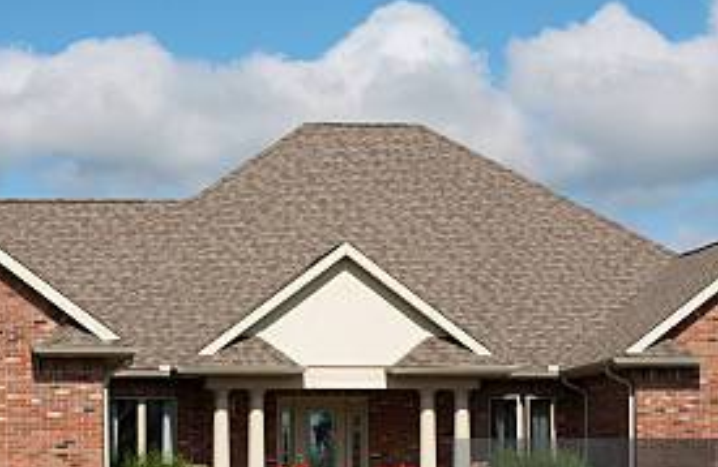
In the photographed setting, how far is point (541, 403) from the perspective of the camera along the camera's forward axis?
127 feet

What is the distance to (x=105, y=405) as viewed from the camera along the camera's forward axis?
33931mm

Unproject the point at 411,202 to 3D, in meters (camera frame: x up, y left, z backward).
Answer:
(0.70, -1.17, -43.31)

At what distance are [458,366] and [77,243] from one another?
9.99m

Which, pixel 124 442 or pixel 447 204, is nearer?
pixel 124 442

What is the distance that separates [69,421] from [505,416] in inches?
368

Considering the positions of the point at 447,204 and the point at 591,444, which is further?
the point at 447,204

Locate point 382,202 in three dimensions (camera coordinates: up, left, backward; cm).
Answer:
(70, -52, -4310)

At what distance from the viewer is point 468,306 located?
39.9 meters

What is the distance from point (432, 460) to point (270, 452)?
3315 millimetres

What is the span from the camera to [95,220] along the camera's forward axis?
4235cm

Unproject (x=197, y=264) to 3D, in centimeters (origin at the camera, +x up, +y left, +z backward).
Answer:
(-66, 342, -4051)

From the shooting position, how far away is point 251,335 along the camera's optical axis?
119 feet

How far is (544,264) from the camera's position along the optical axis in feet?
136

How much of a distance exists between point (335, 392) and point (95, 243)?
7.11 m

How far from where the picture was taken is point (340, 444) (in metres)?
38.2

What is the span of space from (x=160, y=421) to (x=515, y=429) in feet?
23.3

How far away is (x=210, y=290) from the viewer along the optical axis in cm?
3940

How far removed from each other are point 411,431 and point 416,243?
543 centimetres

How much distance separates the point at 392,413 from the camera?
125 feet
